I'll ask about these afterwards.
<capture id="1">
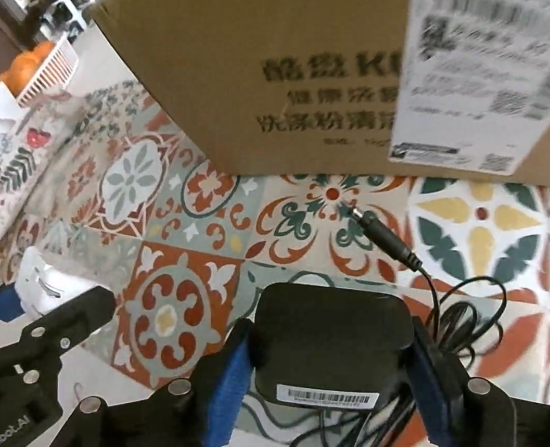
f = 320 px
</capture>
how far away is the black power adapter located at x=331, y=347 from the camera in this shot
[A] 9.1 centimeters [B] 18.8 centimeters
A

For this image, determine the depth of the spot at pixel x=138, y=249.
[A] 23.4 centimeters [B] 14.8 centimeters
A

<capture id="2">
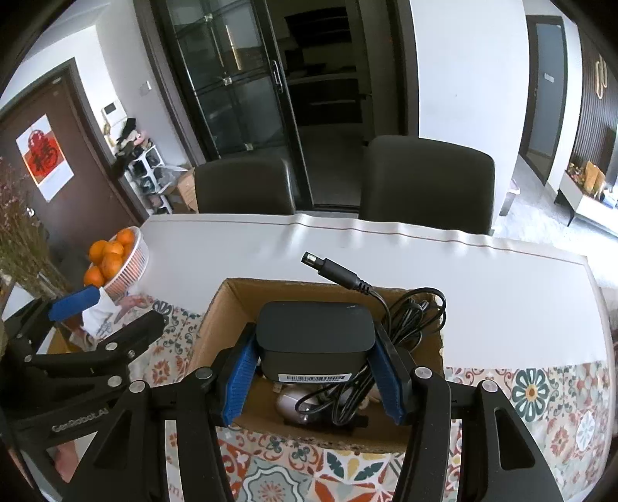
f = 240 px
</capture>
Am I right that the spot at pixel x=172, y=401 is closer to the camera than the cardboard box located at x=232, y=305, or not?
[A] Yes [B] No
A

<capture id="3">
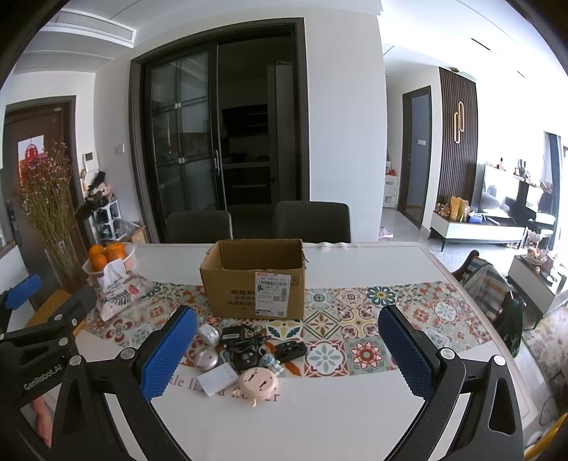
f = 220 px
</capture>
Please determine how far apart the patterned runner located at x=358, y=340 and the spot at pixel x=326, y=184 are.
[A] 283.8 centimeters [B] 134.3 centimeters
B

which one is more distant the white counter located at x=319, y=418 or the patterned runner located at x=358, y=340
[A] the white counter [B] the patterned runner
B

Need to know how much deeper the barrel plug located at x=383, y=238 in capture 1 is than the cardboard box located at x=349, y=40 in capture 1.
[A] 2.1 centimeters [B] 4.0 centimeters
A

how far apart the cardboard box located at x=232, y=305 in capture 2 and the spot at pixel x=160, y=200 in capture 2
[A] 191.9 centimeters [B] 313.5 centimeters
A

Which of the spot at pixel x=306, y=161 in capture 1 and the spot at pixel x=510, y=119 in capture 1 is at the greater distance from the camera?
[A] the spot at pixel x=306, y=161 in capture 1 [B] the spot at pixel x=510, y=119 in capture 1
A

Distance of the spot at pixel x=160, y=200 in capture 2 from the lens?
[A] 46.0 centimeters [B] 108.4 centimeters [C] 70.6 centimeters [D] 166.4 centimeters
D

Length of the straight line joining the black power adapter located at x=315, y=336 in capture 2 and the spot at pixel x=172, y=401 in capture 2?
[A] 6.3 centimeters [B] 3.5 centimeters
A

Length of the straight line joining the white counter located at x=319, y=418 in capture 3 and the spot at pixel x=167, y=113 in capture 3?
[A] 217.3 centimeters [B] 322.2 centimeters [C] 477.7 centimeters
A

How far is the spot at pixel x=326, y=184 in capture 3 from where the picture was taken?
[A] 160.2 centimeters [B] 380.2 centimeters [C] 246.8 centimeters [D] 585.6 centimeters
A

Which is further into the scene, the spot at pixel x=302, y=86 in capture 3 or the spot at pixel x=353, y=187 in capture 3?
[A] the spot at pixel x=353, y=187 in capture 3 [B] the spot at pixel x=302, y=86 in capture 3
A

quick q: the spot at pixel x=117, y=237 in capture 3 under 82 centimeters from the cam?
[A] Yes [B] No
B

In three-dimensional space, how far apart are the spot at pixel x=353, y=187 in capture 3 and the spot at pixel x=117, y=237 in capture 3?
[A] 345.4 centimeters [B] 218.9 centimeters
B

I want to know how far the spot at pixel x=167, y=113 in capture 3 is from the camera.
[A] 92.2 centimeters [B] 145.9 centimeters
B

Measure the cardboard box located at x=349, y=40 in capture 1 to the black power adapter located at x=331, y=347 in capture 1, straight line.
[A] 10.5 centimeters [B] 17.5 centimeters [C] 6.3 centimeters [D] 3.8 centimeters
A

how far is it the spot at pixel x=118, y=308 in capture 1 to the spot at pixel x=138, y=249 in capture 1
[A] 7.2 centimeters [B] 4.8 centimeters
B

